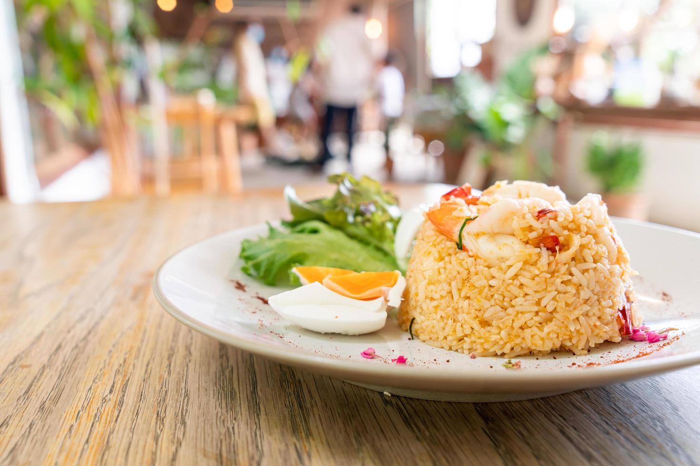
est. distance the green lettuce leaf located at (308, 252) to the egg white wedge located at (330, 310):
7.9 cm
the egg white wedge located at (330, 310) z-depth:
33.0 cm
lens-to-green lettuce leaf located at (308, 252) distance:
40.4 cm
